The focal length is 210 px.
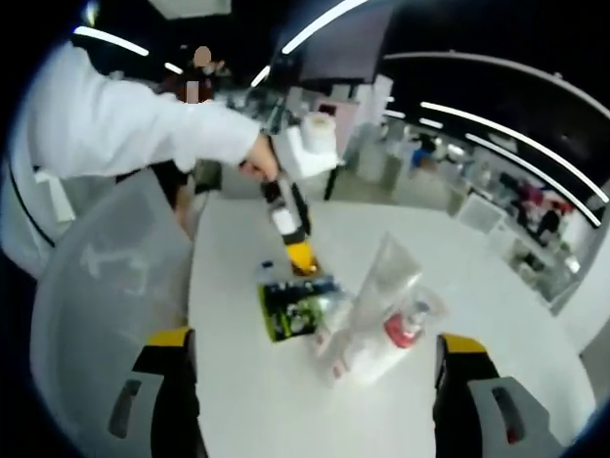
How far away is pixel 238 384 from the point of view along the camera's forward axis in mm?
200

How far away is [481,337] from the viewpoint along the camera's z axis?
0.982 ft

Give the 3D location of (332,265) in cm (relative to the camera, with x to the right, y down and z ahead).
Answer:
(6.3, 8.3, 45.8)

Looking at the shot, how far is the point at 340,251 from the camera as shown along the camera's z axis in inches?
20.22

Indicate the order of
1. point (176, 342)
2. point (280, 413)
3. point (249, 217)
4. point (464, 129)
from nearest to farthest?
point (176, 342) → point (280, 413) → point (249, 217) → point (464, 129)

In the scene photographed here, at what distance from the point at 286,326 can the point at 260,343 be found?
5.2 centimetres

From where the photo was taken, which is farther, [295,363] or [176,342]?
[295,363]

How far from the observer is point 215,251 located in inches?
16.65

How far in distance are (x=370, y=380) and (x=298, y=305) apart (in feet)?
0.56

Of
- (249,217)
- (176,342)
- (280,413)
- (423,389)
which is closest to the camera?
(176,342)

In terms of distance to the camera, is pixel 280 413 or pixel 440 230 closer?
pixel 280 413

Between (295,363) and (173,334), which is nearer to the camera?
(173,334)

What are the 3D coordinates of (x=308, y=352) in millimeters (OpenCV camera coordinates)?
(3, 180, 263)

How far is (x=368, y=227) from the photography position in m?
0.66

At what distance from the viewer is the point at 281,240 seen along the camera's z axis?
508mm

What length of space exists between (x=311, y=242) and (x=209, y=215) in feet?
0.97

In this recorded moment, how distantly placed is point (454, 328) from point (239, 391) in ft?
1.42

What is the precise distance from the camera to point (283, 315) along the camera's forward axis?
12.32 inches

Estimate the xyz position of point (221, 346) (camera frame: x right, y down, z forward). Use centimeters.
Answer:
(-12.2, 16.5, 24.3)

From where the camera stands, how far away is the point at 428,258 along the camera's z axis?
0.57 metres

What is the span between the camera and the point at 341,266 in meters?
0.46

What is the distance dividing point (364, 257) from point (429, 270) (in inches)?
8.39

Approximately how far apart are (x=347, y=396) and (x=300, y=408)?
0.218 feet
